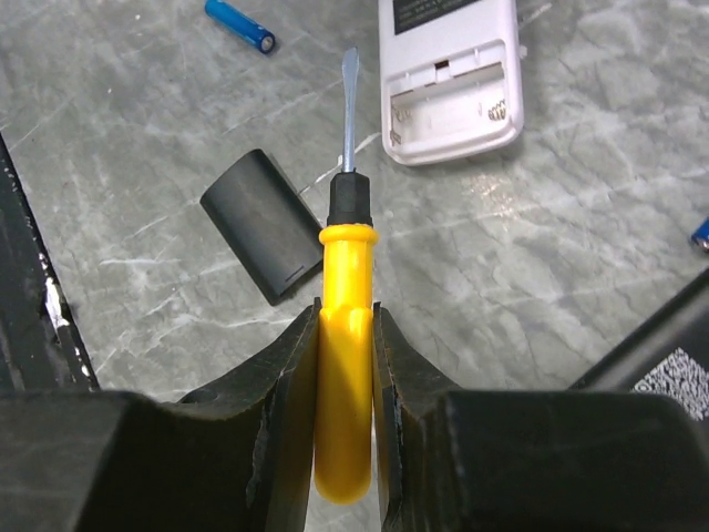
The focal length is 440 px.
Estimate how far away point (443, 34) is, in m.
0.165
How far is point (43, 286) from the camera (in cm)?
24.3
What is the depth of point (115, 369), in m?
0.222
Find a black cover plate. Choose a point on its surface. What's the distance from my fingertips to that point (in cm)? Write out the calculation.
Where the fingertips would meet: at (347, 318), depth ≈ 14.9 cm
Black cover plate: at (265, 224), depth ≈ 19.3 cm
Ahead = object depth - fingertip depth = 19.3 - 14.9 = 4.4 cm
Right of the fingertips ≈ -3.8 cm
Down from the fingertips ≈ -3.6 cm
Total distance = sqrt(ahead^2 + right^2 + down^2) = sqrt(4.4^2 + (-3.8)^2 + (-3.6)^2) = 6.8 cm
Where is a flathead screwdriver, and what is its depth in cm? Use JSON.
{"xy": [346, 266], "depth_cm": 12.8}
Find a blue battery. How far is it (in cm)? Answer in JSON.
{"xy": [240, 26], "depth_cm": 21.0}
